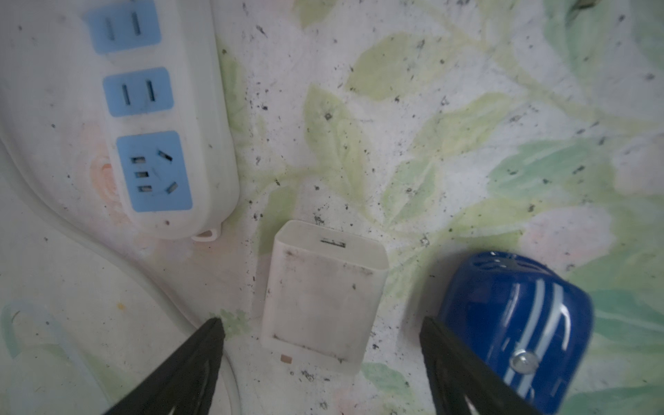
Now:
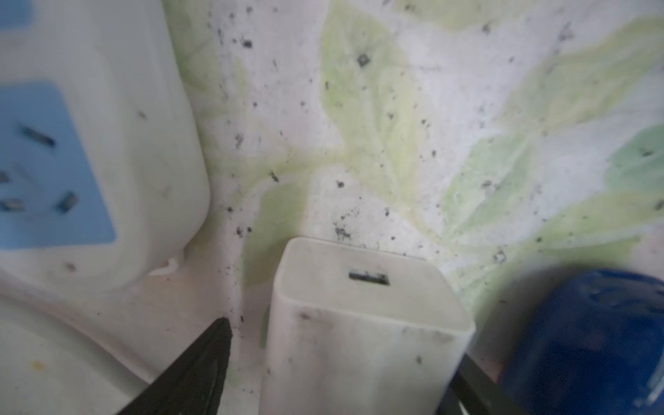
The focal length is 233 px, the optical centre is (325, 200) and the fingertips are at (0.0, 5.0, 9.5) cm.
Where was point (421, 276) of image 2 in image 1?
[368, 247]
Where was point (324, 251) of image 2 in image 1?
[308, 227]
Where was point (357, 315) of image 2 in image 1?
[318, 254]
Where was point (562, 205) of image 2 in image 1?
[462, 206]
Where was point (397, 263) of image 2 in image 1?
[354, 239]
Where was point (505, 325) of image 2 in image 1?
[436, 296]
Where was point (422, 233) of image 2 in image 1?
[370, 222]
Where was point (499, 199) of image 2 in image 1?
[418, 200]
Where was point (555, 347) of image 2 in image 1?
[455, 302]
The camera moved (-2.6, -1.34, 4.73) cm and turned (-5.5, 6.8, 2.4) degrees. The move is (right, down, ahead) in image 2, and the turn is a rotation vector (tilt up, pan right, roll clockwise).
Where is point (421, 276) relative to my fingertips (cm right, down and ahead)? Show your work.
Same point in image 1: (368, 247)
Lens distortion: small
With the camera's turn undone = (368, 247) rotated by (5.5, -6.8, -2.4) degrees = (341, 222)
Shift in x = 341 - 421 = -80 px
Pixels from centre = 341 - 325 = 16 px
Depth = (focal length × move right - pixels from centre × move ahead) / shift = (233 × (-2.6) - 16 × 4.73) / (-80) = (-605.8 - 75.68) / (-80) = -681.48 / (-80) = 8.5 cm
Right of the camera ≈ 3.5 cm
Down from the camera ≈ 2.6 cm
Offset = (right, down, depth) - fingertips = (3.5, 2.6, 8.5) - (0.0, 5.0, 9.5) = (3.5, -2.4, -1.0) cm
If I closed now, would that point be between the fingertips? no
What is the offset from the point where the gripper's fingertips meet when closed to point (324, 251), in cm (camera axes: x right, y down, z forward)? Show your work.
Same point in image 1: (308, 227)
Lens distortion: small
With the camera's turn undone = (308, 227) rotated by (5.5, -6.8, -2.4) degrees = (281, 206)
Shift in y = 206 - 251 = -45 px
Pixels from centre = 206 - 200 = 6 px
Depth = (focal length × move down - pixels from centre × move ahead) / shift = (233 × (-1.34) - 6 × 4.73) / (-45) = (-312.22 - 28.38) / (-45) = -340.6 / (-45) = 7.6 cm
Right of the camera ≈ 0.0 cm
Down from the camera ≈ 1.5 cm
Offset = (right, down, depth) - fingertips = (0.0, 1.5, 7.6) - (0.0, 5.0, 9.5) = (0.0, -3.5, -1.9) cm
If I closed now, would that point be between the fingertips? no
